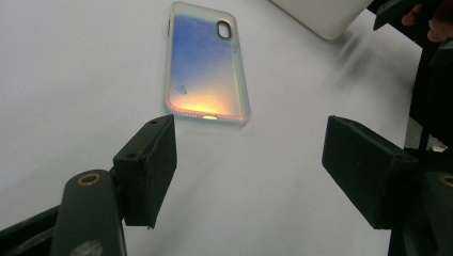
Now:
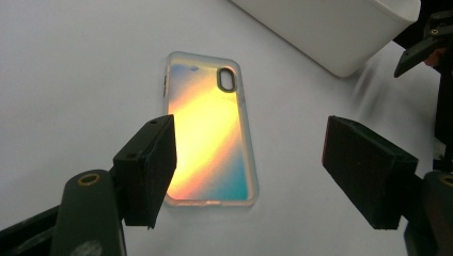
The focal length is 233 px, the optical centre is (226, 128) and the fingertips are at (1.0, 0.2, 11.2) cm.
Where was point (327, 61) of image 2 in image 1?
[315, 24]
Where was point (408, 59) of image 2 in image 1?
[385, 11]
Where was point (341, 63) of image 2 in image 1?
[327, 25]
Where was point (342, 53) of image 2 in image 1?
[328, 15]
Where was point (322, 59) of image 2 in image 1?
[310, 22]
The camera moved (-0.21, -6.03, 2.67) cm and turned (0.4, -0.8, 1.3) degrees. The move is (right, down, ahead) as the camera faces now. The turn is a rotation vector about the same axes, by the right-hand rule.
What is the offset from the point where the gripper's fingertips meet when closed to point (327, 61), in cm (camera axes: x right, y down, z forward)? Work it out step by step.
In image 1: (315, 24)
Lens distortion: small
Corrected for the turn = (315, 24) rotated by (-0.4, 0.8, -1.3) degrees = (316, 23)
Shift in y = 23 - 61 = -38 px
Pixels from centre = 23 - 128 = -105 px
Depth = (focal length * move down - pixels from centre * move ahead) / shift = (233 * (-6.03) - (-105) * 2.67) / (-38) = (-1404.99 - (-280.35)) / (-38) = -1124.64 / (-38) = 29.6 cm
Right of the camera ~ 12.9 cm
Down from the camera ~ -8.6 cm
From the fingertips = (right, down, depth) - fingertips = (12.9, -8.6, 29.6) - (1.0, 0.2, 11.2) = (11.9, -8.8, 18.4) cm
If I closed now, would that point be between the fingertips? no
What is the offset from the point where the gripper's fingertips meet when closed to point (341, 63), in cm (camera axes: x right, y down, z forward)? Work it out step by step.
In image 1: (327, 25)
Lens distortion: small
Corrected for the turn = (327, 25) rotated by (-0.4, 0.8, -1.3) degrees = (328, 24)
Shift in y = 24 - 63 = -39 px
Pixels from centre = 24 - 128 = -104 px
Depth = (focal length * move down - pixels from centre * move ahead) / shift = (233 * (-6.03) - (-104) * 2.67) / (-39) = (-1404.99 - (-277.68)) / (-39) = -1127.31 / (-39) = 28.9 cm
Right of the camera ~ 14.4 cm
Down from the camera ~ -8.2 cm
From the fingertips = (right, down, depth) - fingertips = (14.4, -8.2, 28.9) - (1.0, 0.2, 11.2) = (13.4, -8.4, 17.7) cm
If I closed now, would that point be between the fingertips? no
